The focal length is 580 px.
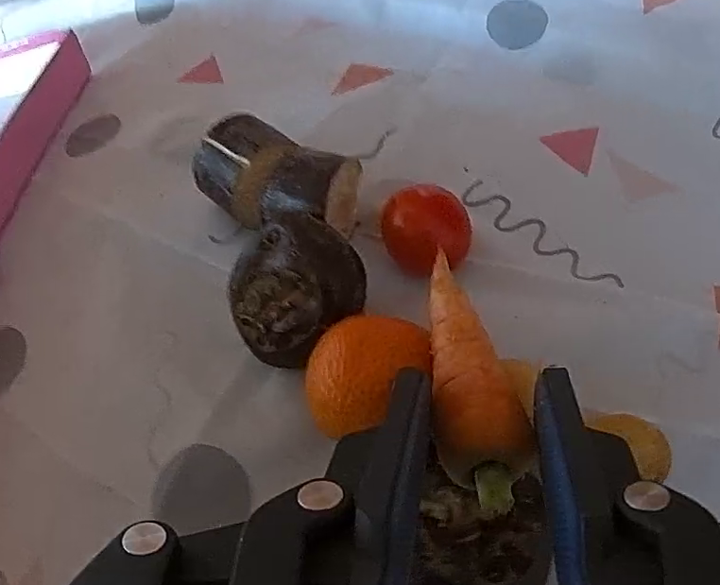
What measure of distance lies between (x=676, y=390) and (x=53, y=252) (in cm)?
23.5

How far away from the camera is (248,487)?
159 mm

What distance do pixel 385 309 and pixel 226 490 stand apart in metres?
0.08

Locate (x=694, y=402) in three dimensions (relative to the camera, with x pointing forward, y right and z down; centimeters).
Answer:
(15.1, 9.8, 3.5)

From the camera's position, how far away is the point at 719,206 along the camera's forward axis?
19.1cm

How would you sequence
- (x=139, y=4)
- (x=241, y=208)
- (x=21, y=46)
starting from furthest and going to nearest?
(x=139, y=4) > (x=21, y=46) > (x=241, y=208)

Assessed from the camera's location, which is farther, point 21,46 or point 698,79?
point 21,46

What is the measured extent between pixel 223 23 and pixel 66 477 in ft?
0.82

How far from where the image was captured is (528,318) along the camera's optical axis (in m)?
0.18

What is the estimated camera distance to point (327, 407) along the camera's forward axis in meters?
0.14

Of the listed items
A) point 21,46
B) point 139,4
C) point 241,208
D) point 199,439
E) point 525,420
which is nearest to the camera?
point 525,420

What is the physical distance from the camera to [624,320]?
0.17 meters

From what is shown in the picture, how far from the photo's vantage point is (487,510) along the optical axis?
114 mm

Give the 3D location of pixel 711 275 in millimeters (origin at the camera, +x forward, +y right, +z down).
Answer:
(175, 120, -4)

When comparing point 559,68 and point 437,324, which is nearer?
point 437,324

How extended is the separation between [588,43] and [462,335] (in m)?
0.19

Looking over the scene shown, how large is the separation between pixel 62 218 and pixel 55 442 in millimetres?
101

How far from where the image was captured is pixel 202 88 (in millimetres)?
269

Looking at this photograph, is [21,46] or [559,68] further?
[21,46]

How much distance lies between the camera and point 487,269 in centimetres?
19.2

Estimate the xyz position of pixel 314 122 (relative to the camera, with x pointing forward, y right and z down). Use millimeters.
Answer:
(245, -21, -73)

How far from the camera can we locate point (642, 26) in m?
0.23

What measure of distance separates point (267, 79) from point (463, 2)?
10.7 centimetres
